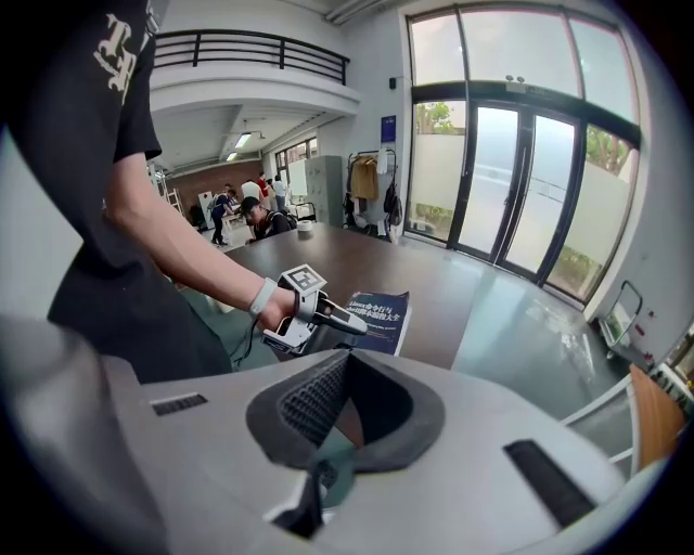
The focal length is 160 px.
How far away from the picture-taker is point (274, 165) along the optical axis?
4937 millimetres

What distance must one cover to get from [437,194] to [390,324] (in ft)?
9.427

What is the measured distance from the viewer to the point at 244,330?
1291mm

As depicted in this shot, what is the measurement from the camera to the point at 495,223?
1.929m

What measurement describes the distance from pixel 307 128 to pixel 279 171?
2.322m

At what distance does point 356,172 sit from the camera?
261.1 centimetres

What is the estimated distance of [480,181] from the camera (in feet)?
6.059

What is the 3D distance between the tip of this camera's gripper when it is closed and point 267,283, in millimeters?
206

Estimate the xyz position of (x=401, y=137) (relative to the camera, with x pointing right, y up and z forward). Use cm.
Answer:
(82.5, 214.2, 213.5)

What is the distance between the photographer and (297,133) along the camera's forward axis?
12.010ft

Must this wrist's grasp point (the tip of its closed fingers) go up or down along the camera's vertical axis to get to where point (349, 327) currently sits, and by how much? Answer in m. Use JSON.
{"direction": "down", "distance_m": 0.048}

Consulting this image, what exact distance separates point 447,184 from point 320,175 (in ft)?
8.318

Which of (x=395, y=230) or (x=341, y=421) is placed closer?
(x=341, y=421)

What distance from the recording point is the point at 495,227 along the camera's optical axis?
6.388 ft

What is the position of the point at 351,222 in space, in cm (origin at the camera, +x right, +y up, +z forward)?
(3.4, 99.6, 333.5)

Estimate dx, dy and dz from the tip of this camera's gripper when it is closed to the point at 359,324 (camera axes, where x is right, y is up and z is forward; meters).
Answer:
(0.023, -0.043, 0.175)

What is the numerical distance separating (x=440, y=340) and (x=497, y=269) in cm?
273.8

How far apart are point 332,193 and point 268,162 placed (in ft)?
11.979

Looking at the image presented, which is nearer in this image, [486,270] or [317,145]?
[486,270]

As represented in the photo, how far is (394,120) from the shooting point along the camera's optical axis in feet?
6.793

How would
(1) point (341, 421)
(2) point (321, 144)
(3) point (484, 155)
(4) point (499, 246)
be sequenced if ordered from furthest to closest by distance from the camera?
(2) point (321, 144) → (4) point (499, 246) → (3) point (484, 155) → (1) point (341, 421)

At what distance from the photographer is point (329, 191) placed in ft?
10.924

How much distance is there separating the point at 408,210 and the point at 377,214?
23.24 inches

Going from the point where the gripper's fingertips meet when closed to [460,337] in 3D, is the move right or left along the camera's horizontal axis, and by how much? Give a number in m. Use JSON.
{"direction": "right", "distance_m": 0.313}

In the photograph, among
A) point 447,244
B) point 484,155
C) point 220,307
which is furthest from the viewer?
point 447,244

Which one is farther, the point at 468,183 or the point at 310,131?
the point at 310,131

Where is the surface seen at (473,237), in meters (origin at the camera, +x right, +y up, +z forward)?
(1.990, 0.526, 2.262)
